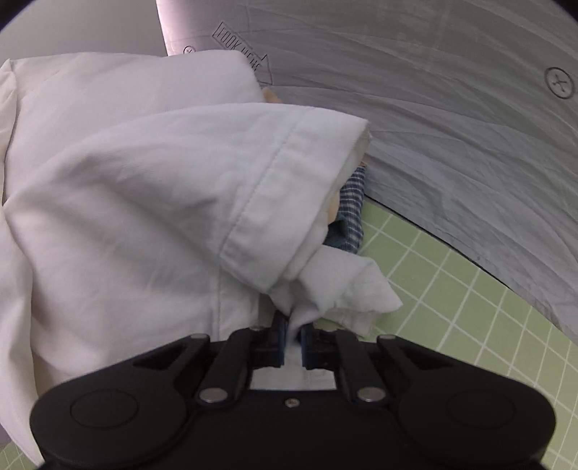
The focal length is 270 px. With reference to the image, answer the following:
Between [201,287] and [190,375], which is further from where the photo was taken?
[201,287]

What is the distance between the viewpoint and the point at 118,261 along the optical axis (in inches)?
3.76

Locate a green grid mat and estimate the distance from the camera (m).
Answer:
(452,297), 0.222 m

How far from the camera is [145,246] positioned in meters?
0.098

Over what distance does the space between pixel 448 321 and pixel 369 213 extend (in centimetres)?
15.1

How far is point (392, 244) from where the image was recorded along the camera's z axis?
26.8cm

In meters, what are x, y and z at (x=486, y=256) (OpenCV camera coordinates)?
(0.209, 0.006, 0.237)

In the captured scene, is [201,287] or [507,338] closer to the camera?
[201,287]

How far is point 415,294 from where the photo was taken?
228mm

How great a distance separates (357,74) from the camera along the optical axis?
26.2 centimetres

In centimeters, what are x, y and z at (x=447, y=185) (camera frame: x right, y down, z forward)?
(16.7, -7.1, 25.1)

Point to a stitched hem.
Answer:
(275, 195)

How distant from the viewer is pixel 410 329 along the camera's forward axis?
8.14 inches

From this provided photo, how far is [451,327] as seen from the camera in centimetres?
20.3

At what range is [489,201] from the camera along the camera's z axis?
8.74 inches

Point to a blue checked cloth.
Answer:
(352,213)

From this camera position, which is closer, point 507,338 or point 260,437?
point 260,437

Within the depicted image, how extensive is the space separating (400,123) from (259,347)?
28.1cm

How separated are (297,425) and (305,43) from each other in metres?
0.380

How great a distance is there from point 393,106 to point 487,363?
27.9 cm
